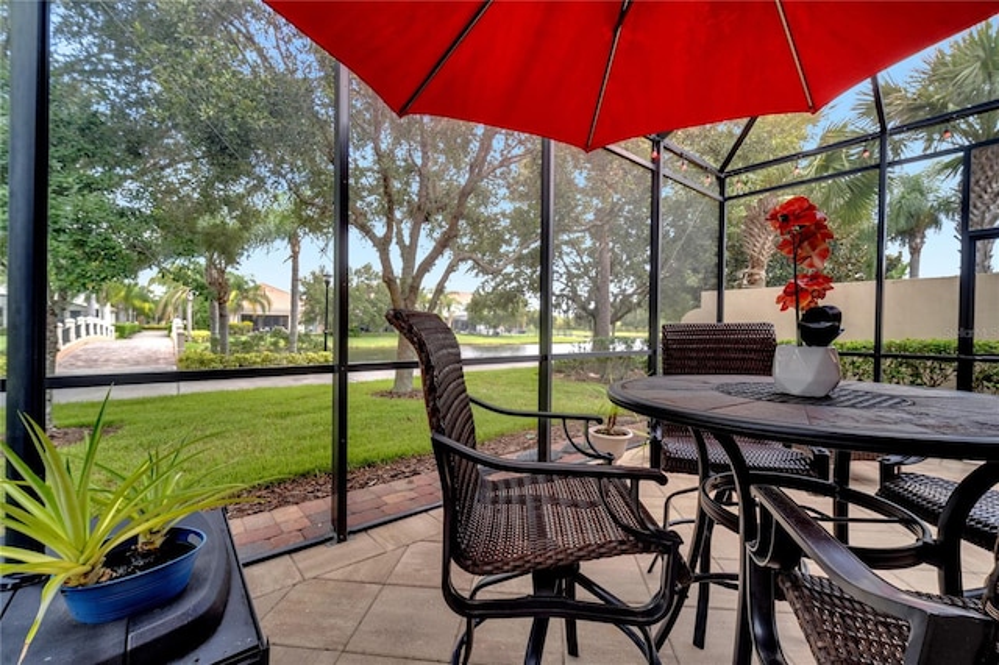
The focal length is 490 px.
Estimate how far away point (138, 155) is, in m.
1.400
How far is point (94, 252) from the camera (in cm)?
135.2
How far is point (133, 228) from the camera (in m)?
1.403
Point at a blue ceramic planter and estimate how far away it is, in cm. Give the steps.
Location: (136, 586)
Edge pixels: (74, 617), (205, 540)
Span in the image = sqrt((205 - 74)**2 + (617 - 540)**2) = 152 px
Physical span ~ 25.0 cm
Distance from the camera = focal length * physical span / span in the image = 490 * 25.0 / 152 = 80.6 cm
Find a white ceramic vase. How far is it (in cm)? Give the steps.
Location: (806, 370)
Edge pixels: (775, 369), (839, 370)
Span in the image = sqrt((839 - 775)**2 + (370 - 369)**2) = 64 px
Physical span ~ 15.8 cm
Distance from the camera = focal length * physical span / span in the image = 490 * 15.8 / 64 = 121.0 cm
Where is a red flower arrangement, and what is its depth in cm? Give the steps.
Location: (807, 267)
Edge pixels: (795, 197), (821, 345)
Span in the image = sqrt((821 - 795)**2 + (345 - 197)**2) = 150 px
Physical span ~ 38.6 cm
Distance from the camera = focal length * physical span / span in the image = 490 * 38.6 / 150 = 126.1 cm
